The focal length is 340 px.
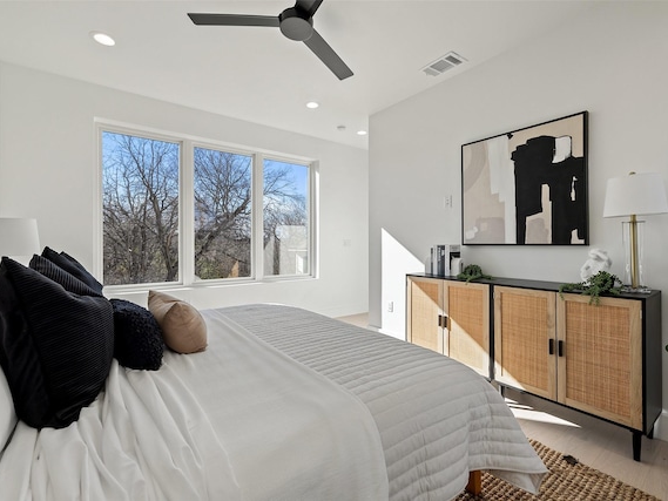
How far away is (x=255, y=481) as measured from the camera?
78 cm

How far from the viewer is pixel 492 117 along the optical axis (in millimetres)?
2942

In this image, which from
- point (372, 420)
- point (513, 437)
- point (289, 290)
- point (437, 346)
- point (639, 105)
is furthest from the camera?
point (289, 290)

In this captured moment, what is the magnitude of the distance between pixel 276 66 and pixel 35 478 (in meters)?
3.10

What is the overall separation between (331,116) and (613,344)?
3.48 metres

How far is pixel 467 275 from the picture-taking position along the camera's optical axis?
2817 millimetres

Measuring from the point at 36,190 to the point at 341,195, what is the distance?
358 cm

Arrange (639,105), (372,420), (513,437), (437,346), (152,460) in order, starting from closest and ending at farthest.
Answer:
(152,460), (372,420), (513,437), (639,105), (437,346)

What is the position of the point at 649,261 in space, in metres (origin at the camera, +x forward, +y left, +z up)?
(2.09, -1.91, -0.06)

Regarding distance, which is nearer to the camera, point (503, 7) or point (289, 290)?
point (503, 7)

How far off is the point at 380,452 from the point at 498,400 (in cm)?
63

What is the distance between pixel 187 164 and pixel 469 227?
3168 mm

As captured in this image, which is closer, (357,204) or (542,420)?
(542,420)

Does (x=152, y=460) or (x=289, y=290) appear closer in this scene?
(x=152, y=460)

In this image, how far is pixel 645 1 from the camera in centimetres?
211

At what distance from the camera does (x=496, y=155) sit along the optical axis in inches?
113

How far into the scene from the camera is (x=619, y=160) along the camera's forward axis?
2218 mm

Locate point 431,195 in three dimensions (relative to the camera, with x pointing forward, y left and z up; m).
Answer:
(3.47, -0.98, 0.56)

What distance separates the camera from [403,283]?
149 inches

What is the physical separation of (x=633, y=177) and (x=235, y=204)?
388 centimetres

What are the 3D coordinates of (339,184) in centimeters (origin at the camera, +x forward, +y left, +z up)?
(529, -9, 101)

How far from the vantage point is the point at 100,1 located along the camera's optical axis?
7.18 feet

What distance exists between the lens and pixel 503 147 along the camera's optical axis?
2.83 meters
